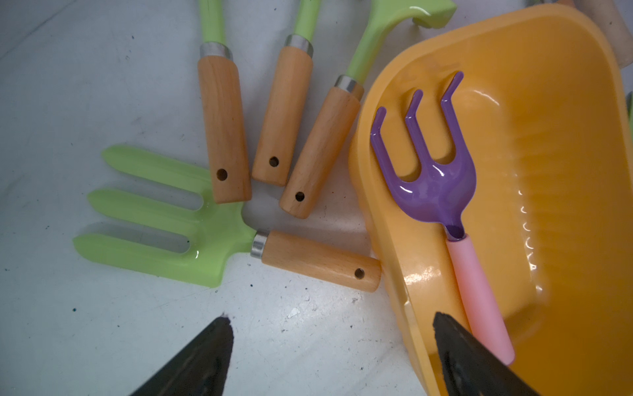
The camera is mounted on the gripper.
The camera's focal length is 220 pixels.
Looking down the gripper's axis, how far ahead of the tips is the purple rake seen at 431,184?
About 90 mm
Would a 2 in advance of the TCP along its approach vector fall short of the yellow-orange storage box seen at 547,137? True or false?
True
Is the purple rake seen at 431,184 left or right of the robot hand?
Right
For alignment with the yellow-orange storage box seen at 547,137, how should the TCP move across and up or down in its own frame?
Right 162 mm / up 52 mm
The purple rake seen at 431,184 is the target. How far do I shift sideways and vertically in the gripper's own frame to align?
Right 80 mm / up 21 mm
